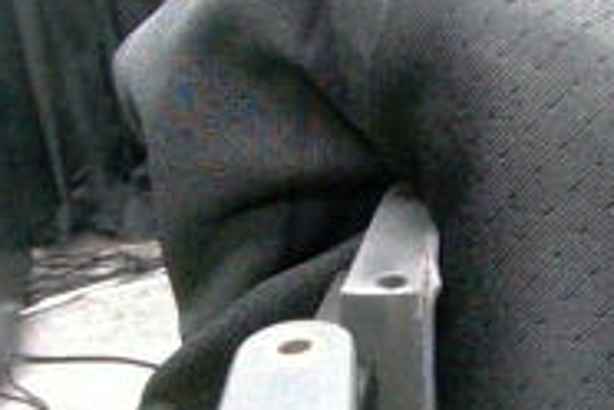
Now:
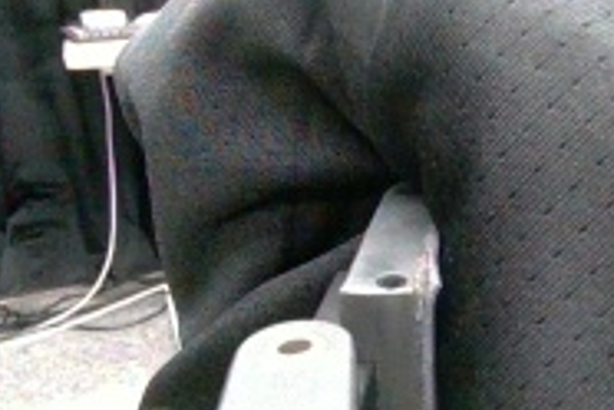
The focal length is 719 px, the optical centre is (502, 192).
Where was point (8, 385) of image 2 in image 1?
[131, 322]
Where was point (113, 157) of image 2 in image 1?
hidden
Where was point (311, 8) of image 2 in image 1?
moved
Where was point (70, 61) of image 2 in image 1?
hidden
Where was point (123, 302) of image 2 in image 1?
hidden
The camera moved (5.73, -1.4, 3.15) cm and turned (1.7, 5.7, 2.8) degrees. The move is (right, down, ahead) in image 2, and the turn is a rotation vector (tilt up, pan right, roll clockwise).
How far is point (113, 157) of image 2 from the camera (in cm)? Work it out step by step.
Match in image 1: hidden, so can't triangulate
Depth ≈ 179.3 cm
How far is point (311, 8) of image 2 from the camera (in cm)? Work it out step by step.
Match in image 1: it moved, so can't triangulate
Depth ≈ 9.9 cm
